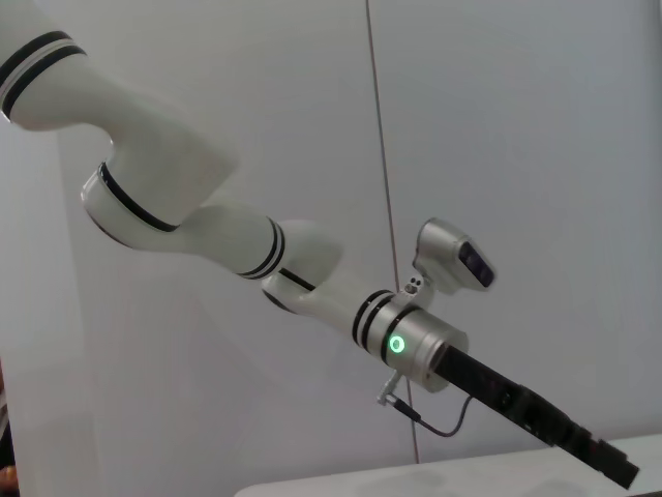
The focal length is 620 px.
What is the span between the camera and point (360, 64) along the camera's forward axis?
725mm

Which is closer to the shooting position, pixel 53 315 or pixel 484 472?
pixel 484 472

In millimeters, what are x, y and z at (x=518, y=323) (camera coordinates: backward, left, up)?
(-762, -219, -89)

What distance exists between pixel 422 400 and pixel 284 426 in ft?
0.556

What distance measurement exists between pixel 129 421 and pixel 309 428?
21.3 cm

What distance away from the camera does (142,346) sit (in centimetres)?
74.2

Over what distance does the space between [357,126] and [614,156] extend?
30.6cm

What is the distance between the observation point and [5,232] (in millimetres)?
1213

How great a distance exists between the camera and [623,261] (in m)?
0.759

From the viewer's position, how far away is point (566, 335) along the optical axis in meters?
0.766

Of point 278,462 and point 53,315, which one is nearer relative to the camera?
point 278,462

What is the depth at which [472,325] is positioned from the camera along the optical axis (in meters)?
0.759

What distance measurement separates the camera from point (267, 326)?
2.446 feet

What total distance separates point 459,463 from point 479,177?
346 millimetres

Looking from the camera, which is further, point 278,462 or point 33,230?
point 33,230

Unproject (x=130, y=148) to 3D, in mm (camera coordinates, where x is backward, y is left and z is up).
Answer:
(-432, 142, 70)

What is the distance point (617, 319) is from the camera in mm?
766

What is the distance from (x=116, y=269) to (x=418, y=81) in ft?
1.358

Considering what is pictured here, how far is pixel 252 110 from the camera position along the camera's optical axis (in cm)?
72.4

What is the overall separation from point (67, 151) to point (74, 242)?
0.342 feet

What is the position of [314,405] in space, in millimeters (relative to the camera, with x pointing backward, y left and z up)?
(-756, 28, -187)
